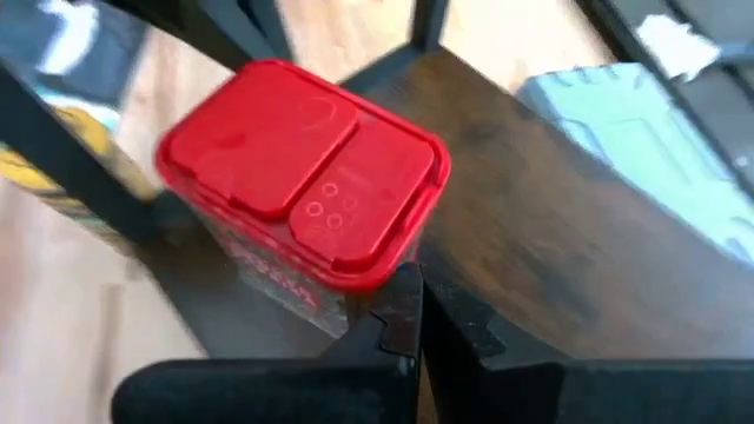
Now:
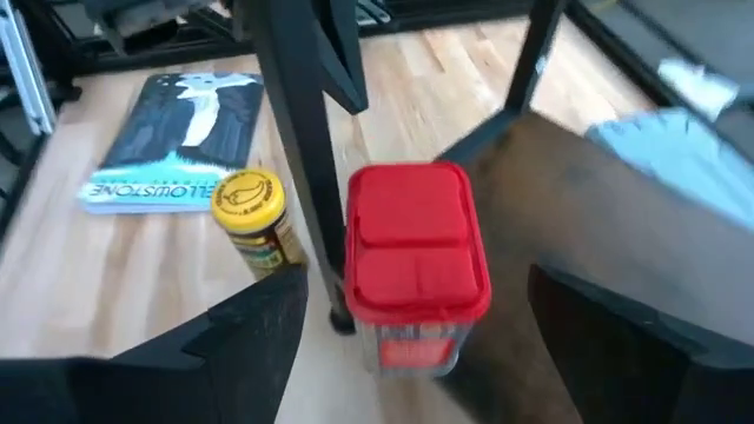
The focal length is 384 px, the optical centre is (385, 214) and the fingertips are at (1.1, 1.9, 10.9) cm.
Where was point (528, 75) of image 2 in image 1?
[430, 0]
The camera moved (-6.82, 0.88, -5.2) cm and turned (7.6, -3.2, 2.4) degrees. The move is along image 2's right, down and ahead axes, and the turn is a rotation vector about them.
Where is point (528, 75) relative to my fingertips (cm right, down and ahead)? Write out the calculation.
In image 1: (430, 0)
Lens distortion: small
Corrected for the turn = (430, 0) rotated by (-7.6, 3.2, -2.4) degrees = (441, 59)
Parallax in x = 441 - 528 = -87 px
Pixels from centre = 441 - 385 = 56 px
Depth = (focal length * move right - pixels from centre * move ahead) / parallax = (384 * (-6.82) - 56 * (-5.2)) / (-87) = (-2618.88 - (-291.2)) / (-87) = -2327.68 / (-87) = 26.8 cm
Right of the camera = (x - centre x) * depth / focal length = (528 - 385) * 26.8 / 384 = 10.0 cm
Down from the camera = (y - centre y) * depth / focal length = (75 - 214) * 26.8 / 384 = -9.7 cm
From the fingertips = (right, down, depth) - fingertips = (10.0, -9.7, 26.8) - (1.1, 1.9, 10.9) = (8.9, -11.6, 15.9) cm
If I closed now, would that point be between the fingertips? no
